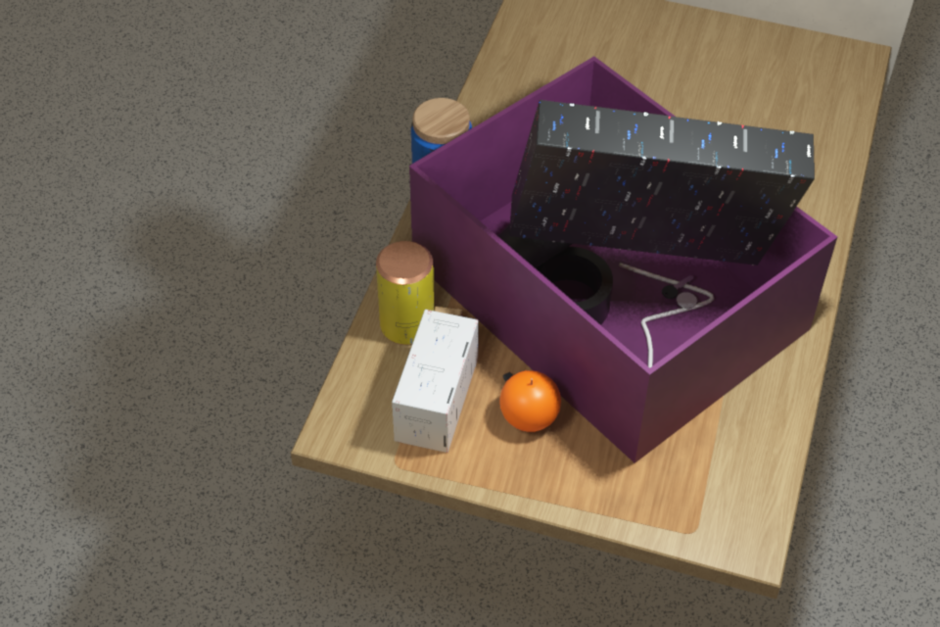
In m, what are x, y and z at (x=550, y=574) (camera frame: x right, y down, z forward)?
(0.125, 0.402, 2.280)

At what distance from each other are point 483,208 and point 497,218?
2.9 cm

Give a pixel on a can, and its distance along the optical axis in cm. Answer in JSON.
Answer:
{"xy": [403, 289], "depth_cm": 170.2}

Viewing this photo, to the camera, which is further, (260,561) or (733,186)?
(260,561)

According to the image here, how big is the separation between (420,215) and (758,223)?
1.345ft

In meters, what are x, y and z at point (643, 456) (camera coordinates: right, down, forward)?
(0.198, 0.163, 1.687)

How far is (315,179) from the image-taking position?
9.206ft

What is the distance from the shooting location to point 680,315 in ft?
5.952

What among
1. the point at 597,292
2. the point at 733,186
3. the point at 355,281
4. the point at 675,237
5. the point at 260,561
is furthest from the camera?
the point at 355,281

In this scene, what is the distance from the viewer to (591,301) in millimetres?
1766

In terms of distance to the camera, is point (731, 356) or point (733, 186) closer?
point (733, 186)

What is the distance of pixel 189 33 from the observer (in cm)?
306.7

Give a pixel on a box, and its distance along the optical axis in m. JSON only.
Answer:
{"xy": [658, 182], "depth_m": 1.557}

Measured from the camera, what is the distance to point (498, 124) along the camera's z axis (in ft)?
5.914

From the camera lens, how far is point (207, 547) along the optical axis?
230.6 centimetres

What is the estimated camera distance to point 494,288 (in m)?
1.730

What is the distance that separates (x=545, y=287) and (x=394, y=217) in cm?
114.9

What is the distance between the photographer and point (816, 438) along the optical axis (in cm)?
244.2

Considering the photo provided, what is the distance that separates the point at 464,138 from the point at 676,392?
402 millimetres
